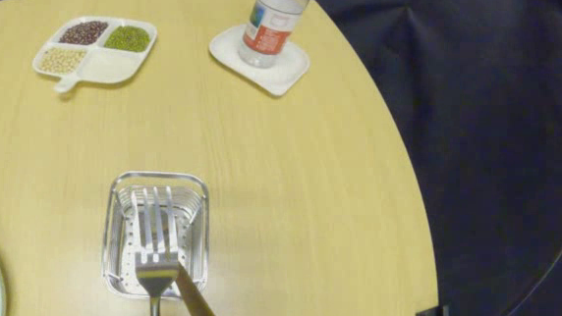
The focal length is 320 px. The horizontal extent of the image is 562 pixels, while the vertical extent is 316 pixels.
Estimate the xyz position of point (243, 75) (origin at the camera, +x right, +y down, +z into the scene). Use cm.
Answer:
(-4.4, -13.0, 42.0)

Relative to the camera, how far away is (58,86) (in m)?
0.309

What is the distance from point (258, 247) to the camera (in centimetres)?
30.6

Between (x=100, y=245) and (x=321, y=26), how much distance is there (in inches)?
22.87

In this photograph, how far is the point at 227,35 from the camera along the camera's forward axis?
1.508 feet

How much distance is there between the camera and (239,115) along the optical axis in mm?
390

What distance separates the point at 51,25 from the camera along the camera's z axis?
1.268ft

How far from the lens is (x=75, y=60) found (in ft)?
1.119

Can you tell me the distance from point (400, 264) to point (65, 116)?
463mm

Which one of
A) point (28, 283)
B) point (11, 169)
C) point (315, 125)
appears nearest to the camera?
point (28, 283)

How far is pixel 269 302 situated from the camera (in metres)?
0.280

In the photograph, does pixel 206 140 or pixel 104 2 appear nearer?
pixel 206 140

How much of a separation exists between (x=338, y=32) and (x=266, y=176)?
0.424m

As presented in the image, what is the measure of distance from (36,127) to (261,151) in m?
0.272

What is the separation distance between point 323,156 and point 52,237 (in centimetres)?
32.9

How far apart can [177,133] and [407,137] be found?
30.25 inches

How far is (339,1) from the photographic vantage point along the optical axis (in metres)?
0.792

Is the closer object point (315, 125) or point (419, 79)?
point (315, 125)

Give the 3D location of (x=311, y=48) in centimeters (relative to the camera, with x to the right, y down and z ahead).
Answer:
(6.8, -21.7, 52.2)

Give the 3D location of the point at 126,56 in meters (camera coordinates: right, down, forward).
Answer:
(-0.191, -0.167, 0.372)

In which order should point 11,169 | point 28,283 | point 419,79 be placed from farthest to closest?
point 419,79
point 11,169
point 28,283

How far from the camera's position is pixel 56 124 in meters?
0.305

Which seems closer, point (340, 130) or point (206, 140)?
point (206, 140)
